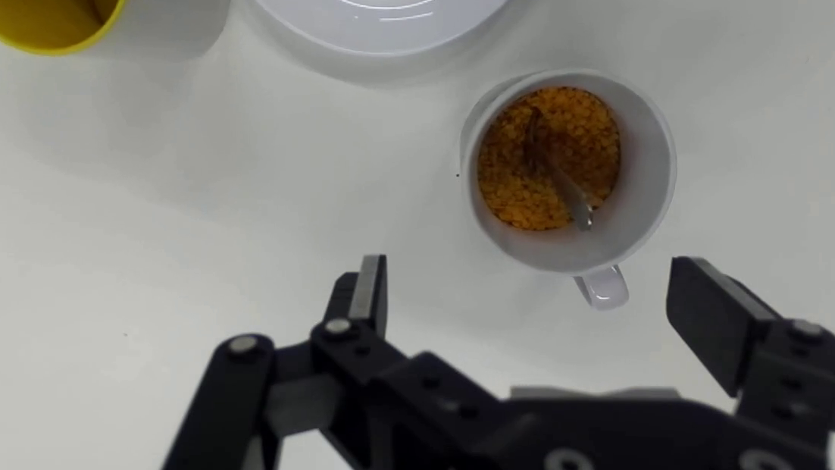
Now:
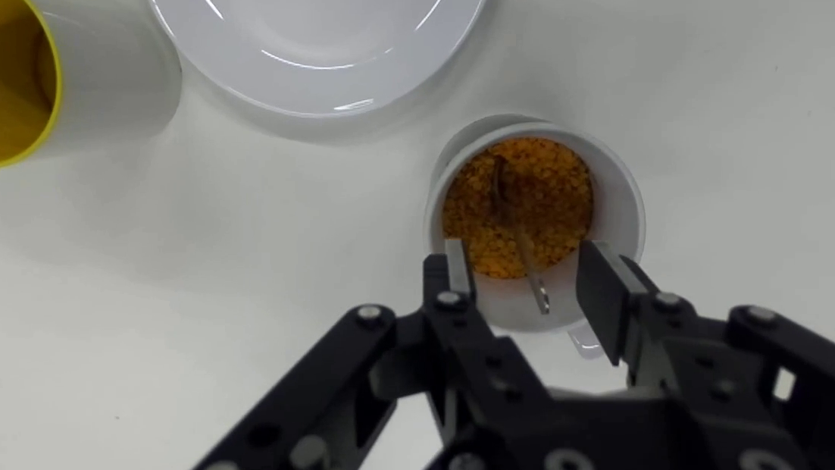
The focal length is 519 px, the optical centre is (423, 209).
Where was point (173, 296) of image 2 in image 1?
[194, 221]
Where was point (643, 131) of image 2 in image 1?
[671, 105]
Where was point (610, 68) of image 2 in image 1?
[647, 40]
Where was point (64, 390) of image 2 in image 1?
[74, 303]
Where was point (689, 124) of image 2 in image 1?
[715, 103]
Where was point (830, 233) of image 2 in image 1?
[834, 224]
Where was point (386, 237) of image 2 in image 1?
[411, 183]
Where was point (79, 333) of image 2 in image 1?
[96, 249]
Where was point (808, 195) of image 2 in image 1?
[818, 185]
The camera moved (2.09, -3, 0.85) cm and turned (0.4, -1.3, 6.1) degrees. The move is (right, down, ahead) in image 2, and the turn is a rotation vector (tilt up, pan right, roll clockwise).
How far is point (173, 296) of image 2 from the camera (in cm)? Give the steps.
In image 1: (194, 221)
Lens distortion: small
Without the rotation = (194, 221) rotated by (-0.4, 1.3, -6.1) degrees = (211, 248)
Shift in y = 248 − 296 = -48 px
Pixels from centre = 248 − 209 = 39 px
Depth = (focal length × move down − pixels from centre × move ahead) ÷ shift = (519 × (-3) − 39 × 0.85) ÷ (-48) = (-1557 − 33.15) ÷ (-48) = -1590.15 ÷ (-48) = 33.1 cm
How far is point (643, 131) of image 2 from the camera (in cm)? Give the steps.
In image 1: (671, 105)
Lens distortion: small
Without the rotation = (671, 105) rotated by (-0.4, 1.3, -6.1) degrees = (673, 81)
Shift in y = 81 − 131 = -50 px
Pixels from centre = 81 − 209 = -128 px
Depth = (focal length × move down − pixels from centre × move ahead) ÷ shift = (519 × (-3) − (-128) × 0.85) ÷ (-50) = (-1557 − (-108.8)) ÷ (-50) = -1448.2 ÷ (-50) = 29.0 cm
